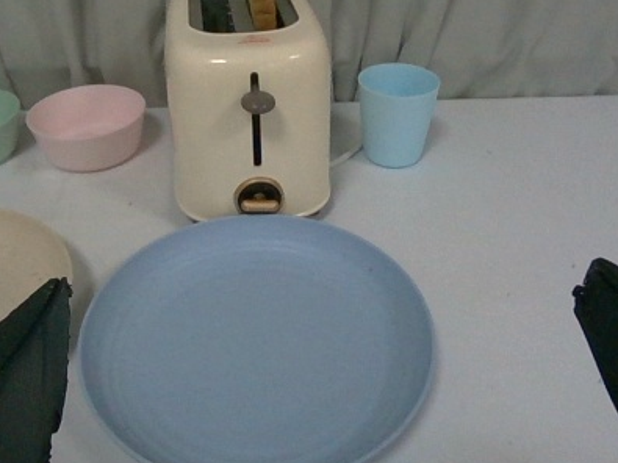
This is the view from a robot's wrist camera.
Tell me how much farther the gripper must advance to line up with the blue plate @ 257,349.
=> That'd be 0.211 meters.
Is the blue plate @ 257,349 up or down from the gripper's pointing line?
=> Go down.
